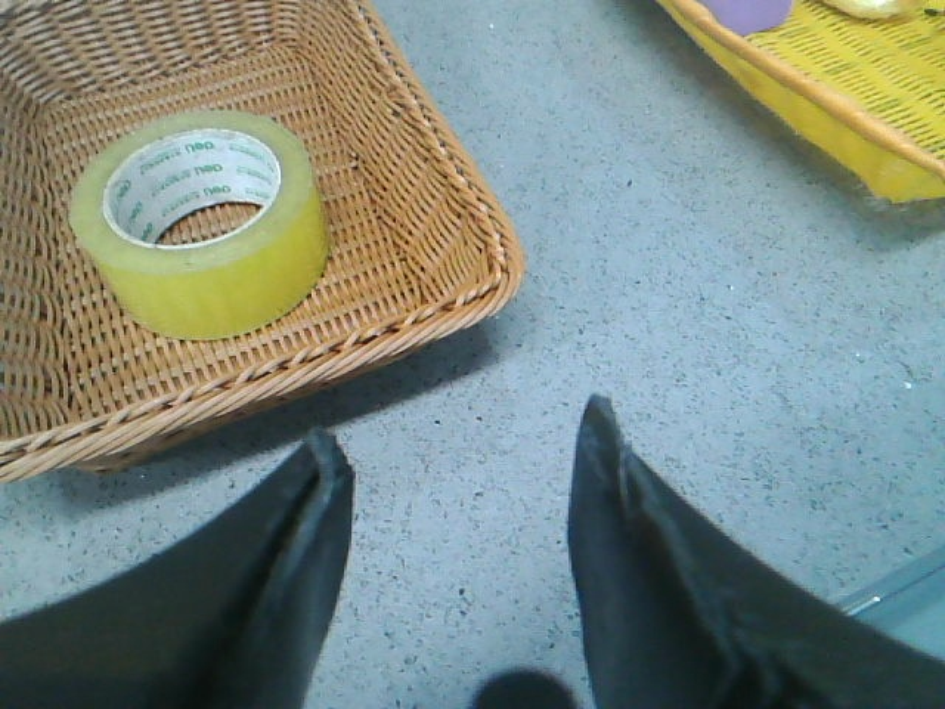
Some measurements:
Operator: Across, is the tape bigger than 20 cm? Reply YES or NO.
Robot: NO
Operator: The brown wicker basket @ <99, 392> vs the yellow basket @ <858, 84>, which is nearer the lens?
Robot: brown wicker basket
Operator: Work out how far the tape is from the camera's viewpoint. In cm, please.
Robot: 32.3
